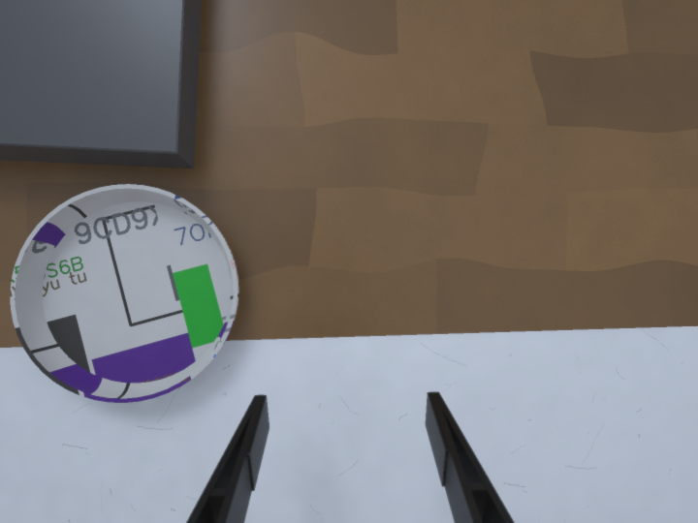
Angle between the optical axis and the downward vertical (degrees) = 5
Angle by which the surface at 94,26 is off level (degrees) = 0
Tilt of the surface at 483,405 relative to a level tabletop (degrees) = 0
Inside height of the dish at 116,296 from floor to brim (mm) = 8
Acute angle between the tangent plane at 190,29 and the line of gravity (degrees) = 0
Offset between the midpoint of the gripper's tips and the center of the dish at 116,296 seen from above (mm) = 75
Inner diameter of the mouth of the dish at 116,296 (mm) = 66
